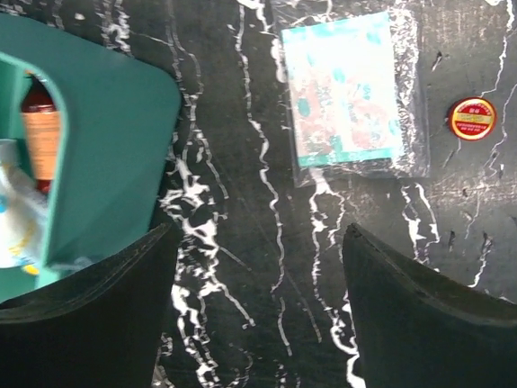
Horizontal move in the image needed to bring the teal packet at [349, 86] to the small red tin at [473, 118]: right.
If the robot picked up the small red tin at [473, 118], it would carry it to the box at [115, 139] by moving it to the left in the frame.
